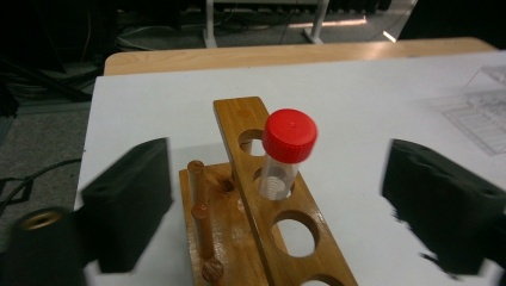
What is the depth value of the wooden rack at (239,255)? Tell me briefly.
Roughly 0.179 m from the viewpoint.
What gripper opening do I need for the red cap at (290,132)? Tell me briefly.
The red cap at (290,132): about 0.019 m.
Depth to the red cap at (290,132), please. Tell me briefly.
Maybe 0.097 m.
